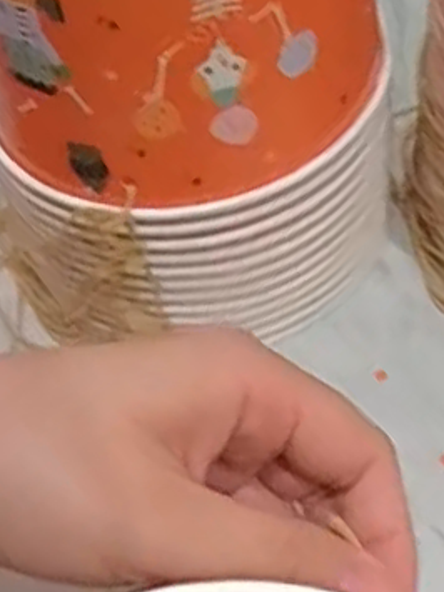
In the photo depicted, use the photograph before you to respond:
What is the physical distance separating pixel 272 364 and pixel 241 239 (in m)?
0.115

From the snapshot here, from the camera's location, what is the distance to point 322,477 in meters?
0.248

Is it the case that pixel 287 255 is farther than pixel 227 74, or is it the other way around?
pixel 287 255

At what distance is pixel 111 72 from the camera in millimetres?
290

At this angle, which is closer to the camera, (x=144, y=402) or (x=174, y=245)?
(x=144, y=402)

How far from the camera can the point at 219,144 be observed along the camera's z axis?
0.311m

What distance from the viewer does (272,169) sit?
12.97 inches

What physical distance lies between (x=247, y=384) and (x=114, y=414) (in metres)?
0.033

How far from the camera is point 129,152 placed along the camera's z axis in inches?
12.32

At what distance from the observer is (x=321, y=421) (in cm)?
24.2

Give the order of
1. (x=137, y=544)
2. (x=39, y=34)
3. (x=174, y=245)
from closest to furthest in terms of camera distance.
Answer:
1. (x=137, y=544)
2. (x=39, y=34)
3. (x=174, y=245)

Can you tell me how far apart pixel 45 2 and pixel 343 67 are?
0.346ft

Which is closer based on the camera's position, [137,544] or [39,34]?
[137,544]

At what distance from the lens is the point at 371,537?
0.242 m

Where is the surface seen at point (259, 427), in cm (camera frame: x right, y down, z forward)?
(0.9, 3.2, 23.8)

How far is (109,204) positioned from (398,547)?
0.498 feet

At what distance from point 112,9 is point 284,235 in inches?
4.49

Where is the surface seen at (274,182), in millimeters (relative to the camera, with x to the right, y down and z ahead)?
(18, -40, 331)

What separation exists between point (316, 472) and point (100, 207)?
0.129 m

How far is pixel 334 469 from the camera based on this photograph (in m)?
0.246

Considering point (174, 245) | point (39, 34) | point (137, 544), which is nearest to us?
point (137, 544)

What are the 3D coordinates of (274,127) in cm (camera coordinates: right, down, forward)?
(1.8, -5.6, 31.7)

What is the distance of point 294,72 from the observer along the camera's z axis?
0.304 meters
